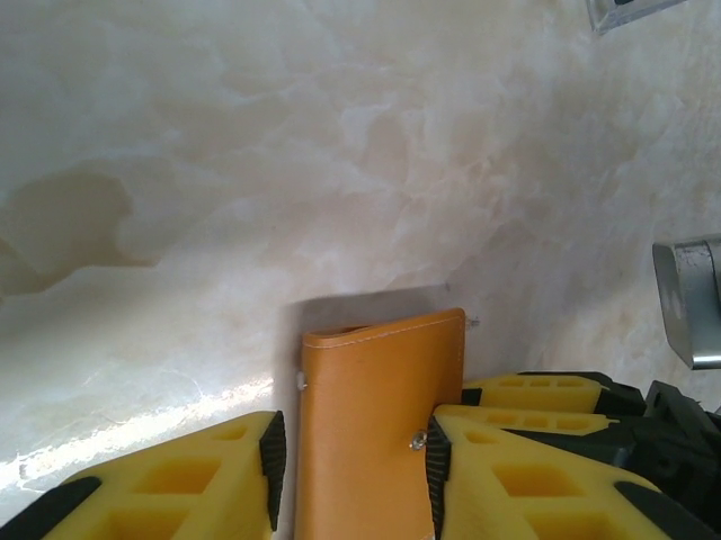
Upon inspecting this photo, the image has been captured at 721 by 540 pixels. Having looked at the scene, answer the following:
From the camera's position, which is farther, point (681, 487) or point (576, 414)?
point (576, 414)

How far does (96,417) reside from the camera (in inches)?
4.69

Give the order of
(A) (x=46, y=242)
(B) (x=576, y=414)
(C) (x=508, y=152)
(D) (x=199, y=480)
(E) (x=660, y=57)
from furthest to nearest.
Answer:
1. (E) (x=660, y=57)
2. (C) (x=508, y=152)
3. (B) (x=576, y=414)
4. (A) (x=46, y=242)
5. (D) (x=199, y=480)

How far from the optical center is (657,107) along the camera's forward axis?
278mm

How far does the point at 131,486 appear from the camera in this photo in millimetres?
62

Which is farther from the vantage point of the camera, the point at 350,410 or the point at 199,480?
the point at 350,410

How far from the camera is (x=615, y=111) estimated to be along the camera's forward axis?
249mm

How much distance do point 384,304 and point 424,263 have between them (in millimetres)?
25

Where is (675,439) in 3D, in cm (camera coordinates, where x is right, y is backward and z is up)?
(9.9, -13.5, -5.1)

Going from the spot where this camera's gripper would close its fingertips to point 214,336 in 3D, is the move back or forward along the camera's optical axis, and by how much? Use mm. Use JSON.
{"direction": "forward", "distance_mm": 41}

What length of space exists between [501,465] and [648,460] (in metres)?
0.091

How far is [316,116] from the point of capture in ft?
0.464

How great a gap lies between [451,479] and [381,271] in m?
0.101

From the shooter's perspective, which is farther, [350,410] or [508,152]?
[508,152]

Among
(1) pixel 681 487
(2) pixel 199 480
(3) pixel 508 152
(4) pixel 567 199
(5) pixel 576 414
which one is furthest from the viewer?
(4) pixel 567 199

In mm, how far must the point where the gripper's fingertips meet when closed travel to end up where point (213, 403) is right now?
64

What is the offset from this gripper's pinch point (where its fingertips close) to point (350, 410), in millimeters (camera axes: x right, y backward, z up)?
(-2, -59, -13)

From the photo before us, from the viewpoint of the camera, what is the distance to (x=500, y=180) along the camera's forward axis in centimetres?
20.0

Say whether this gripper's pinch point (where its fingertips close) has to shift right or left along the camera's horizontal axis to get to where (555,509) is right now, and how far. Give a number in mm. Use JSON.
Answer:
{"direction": "right", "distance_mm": 26}

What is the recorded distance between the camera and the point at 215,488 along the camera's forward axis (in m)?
0.061

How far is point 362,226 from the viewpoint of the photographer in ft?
0.524

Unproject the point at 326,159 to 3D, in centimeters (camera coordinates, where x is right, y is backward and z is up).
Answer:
(-0.9, -14.6, 3.8)

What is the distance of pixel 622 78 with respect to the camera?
0.810 ft

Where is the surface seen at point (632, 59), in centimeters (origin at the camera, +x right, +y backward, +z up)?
(16.0, -25.0, 12.3)

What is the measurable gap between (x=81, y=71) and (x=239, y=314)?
0.076m

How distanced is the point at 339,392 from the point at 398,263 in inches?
2.15

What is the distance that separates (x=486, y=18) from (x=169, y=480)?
7.56 inches
